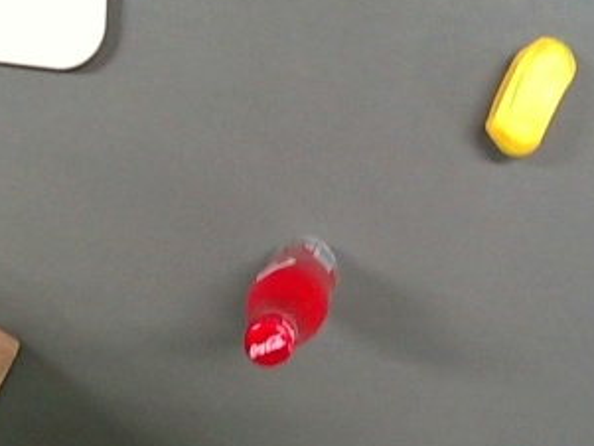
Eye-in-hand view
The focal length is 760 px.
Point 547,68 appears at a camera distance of 50.0 centimeters.
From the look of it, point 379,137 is 56.1 centimeters from the camera.
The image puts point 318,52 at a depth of 55.6 centimeters.
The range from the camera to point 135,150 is 58.3 centimeters.
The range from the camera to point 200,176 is 58.0 centimeters.
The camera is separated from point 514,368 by 57.7 centimeters.
